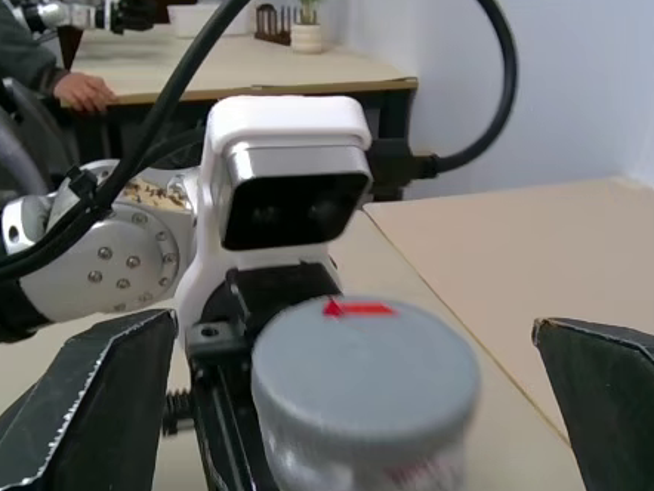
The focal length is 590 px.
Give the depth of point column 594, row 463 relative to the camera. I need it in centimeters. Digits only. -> 8.5
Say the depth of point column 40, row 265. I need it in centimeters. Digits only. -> 20.2
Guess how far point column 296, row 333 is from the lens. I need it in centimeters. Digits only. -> 12.2
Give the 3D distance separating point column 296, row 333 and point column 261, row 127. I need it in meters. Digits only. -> 0.066
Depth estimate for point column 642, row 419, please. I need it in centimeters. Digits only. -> 7.4
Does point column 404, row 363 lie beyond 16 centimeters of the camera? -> No.
